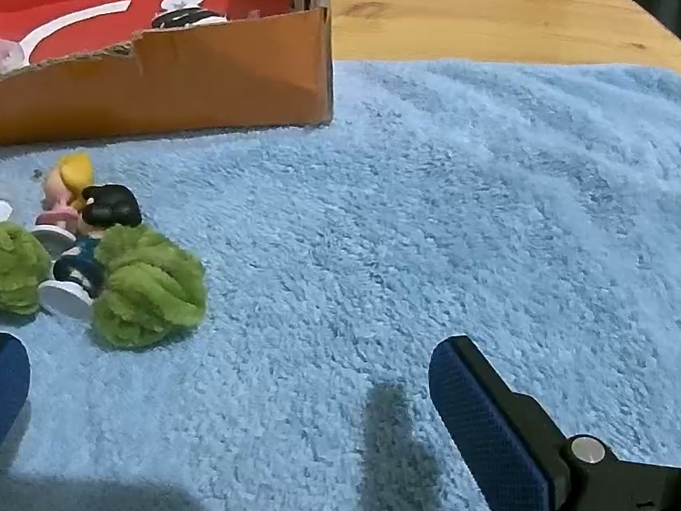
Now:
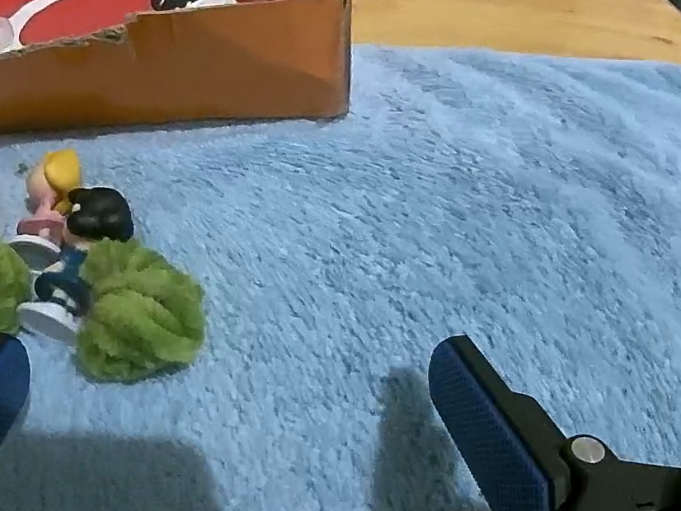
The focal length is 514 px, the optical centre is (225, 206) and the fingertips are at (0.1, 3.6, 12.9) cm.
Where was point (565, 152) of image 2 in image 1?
[533, 147]
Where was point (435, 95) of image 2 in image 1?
[412, 102]
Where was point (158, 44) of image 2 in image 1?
[162, 58]
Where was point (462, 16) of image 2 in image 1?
[444, 33]
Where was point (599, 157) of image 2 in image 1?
[566, 149]
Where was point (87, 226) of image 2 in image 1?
[101, 216]
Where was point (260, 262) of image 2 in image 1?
[255, 247]
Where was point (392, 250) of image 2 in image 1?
[372, 234]
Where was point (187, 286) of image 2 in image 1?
[191, 262]
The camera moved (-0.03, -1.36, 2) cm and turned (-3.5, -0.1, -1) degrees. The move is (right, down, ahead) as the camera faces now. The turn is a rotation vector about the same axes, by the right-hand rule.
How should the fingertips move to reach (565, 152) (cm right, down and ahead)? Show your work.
In image 1: (533, 147)
Lens distortion: large, but it has little effect on this depth
With the camera's turn undone = (533, 147) rotated by (3.5, 0.1, 1) degrees = (538, 120)
Shift in y = 120 - 152 = -32 px
Pixels from centre = 120 - 206 = -86 px
Depth = (focal length · move down - pixels from centre · move ahead) / shift = (514 · (-1.36) - (-86) · 2) / (-32) = (-699.04 - (-172)) / (-32) = -527.04 / (-32) = 16.5 cm
Right of the camera ≈ 13.0 cm
Down from the camera ≈ -2.0 cm
Offset = (right, down, depth) - fingertips = (13.0, -2.0, 16.5) - (0.1, 3.6, 12.9) = (12.9, -5.6, 3.6) cm
Between the fingers? no
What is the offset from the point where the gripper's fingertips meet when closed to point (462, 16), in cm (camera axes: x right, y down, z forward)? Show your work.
In image 1: (444, 33)
Lens distortion: too large to triangulate
Depth ≈ 26.0 cm
Right of the camera ≈ 13.7 cm
Down from the camera ≈ -11.0 cm
Offset = (right, down, depth) - fingertips = (13.7, -11.0, 26.0) - (0.1, 3.6, 12.9) = (13.6, -14.6, 13.1) cm
Between the fingers? no
